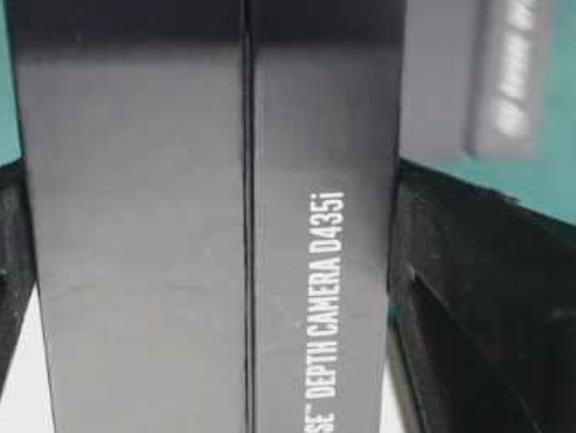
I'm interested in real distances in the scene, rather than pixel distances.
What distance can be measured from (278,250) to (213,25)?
3.5 cm

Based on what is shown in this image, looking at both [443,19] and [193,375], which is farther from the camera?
[443,19]

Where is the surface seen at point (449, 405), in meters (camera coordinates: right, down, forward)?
(0.020, 0.024, 0.136)

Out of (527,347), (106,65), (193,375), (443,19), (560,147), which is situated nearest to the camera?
(527,347)

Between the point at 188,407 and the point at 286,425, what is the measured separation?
1.6 cm

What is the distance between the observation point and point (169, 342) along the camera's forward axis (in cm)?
15.8

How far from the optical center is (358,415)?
0.547ft

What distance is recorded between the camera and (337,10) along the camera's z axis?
0.137 metres

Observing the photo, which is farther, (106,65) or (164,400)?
(164,400)

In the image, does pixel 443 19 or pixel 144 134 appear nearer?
pixel 144 134

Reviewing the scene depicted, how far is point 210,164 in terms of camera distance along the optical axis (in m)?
0.146

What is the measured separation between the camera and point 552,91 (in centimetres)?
43.4

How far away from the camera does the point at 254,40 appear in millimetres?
138

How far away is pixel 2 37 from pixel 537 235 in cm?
30.9

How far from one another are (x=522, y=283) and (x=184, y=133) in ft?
0.177

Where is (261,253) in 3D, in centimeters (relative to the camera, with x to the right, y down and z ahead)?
(-0.4, 0.5, 15.3)

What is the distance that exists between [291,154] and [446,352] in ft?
0.110

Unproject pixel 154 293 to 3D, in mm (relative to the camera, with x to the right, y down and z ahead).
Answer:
(-20, 11, 154)

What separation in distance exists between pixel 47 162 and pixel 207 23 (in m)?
0.030

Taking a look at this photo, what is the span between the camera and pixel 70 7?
133 millimetres

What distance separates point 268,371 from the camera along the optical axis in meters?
0.162

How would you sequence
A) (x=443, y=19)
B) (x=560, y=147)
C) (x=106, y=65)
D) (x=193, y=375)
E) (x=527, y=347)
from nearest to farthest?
1. (x=527, y=347)
2. (x=106, y=65)
3. (x=193, y=375)
4. (x=443, y=19)
5. (x=560, y=147)

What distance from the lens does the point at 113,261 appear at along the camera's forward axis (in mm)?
151
